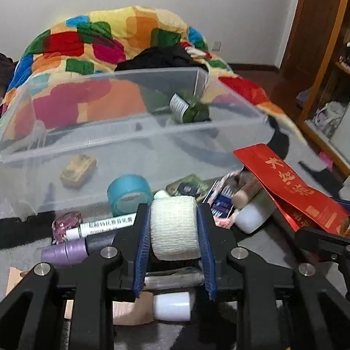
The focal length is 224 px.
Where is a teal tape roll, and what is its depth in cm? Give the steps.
Pixel: (129, 192)
Opposite edges: (107, 200), (150, 188)
Apparent span = sqrt((150 - 107)**2 + (200 - 188)**2) = 45 px
Real span ~ 3.7 cm
Depth = focal length * real span / apparent span = 224 * 3.7 / 45 = 18.4 cm
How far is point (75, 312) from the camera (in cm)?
4.5
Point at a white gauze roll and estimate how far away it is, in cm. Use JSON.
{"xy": [174, 229], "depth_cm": 11.1}
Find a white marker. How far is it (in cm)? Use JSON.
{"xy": [103, 227], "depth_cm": 16.7}
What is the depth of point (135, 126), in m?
0.312
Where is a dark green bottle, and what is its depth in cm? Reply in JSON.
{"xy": [188, 109], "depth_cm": 29.1}
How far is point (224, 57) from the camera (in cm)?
206.8
